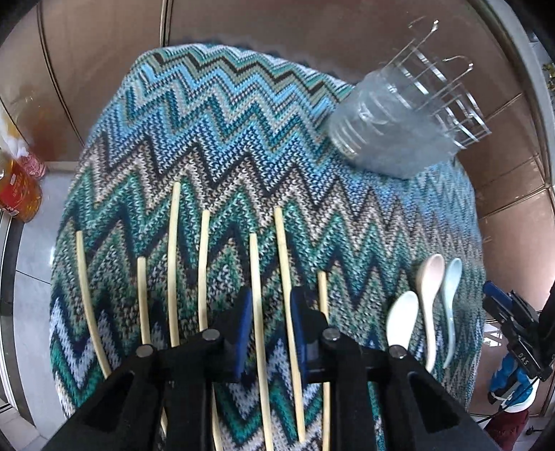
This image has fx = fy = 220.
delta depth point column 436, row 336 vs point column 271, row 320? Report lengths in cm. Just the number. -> 4.9
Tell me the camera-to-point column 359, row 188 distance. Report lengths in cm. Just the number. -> 20.2
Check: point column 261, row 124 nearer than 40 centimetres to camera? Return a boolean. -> True
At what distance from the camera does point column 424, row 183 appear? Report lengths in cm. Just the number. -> 25.3
